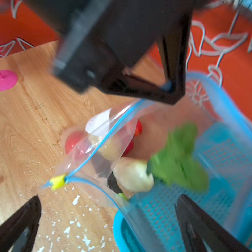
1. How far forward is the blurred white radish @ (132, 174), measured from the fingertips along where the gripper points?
Approx. 139 mm.
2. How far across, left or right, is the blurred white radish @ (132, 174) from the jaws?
Right by 47 mm.
